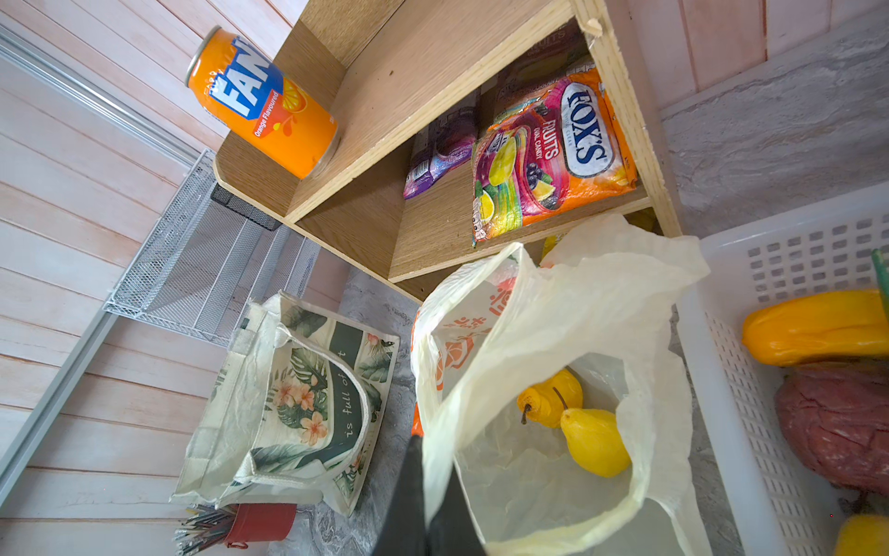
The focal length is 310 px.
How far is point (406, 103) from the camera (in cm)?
21.9
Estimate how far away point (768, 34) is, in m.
0.373
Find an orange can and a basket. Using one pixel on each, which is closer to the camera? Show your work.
Orange can: at (236, 82), depth ≈ 24.1 cm
Basket: at (785, 518), depth ≈ 18.5 cm
Depths: 18.5 < 24.1
Closer to the camera: basket
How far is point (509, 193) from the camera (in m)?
0.285
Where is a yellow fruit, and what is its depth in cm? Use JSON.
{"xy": [597, 448], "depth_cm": 27.9}
